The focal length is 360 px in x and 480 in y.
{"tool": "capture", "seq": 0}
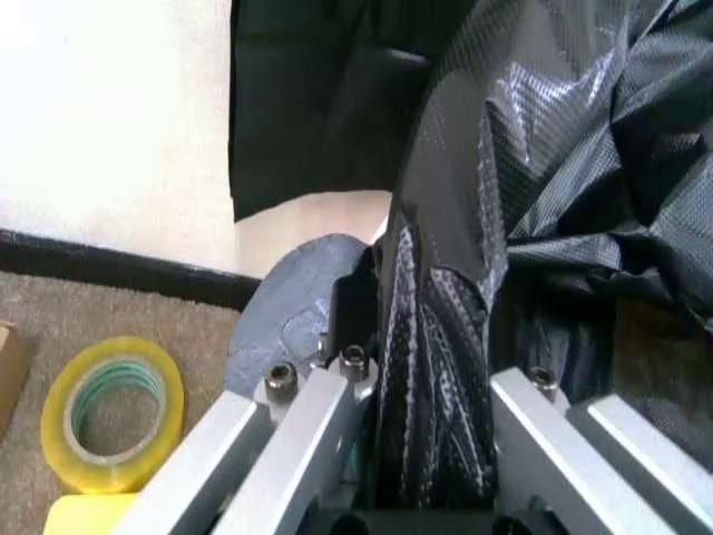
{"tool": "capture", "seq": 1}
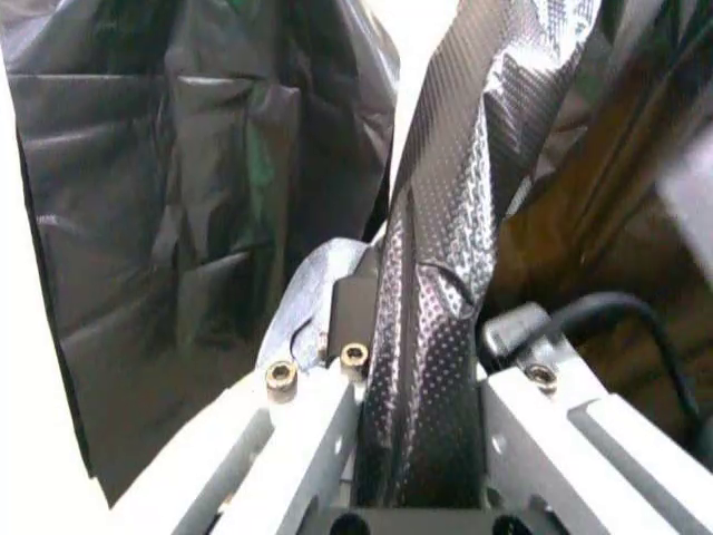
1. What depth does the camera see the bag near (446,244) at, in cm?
9
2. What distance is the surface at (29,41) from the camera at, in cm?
18
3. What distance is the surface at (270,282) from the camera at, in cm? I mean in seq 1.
35
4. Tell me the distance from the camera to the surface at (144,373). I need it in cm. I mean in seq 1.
30
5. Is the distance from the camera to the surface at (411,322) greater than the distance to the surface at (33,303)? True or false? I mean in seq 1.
False
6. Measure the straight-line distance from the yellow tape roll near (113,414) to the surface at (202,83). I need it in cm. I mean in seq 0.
30
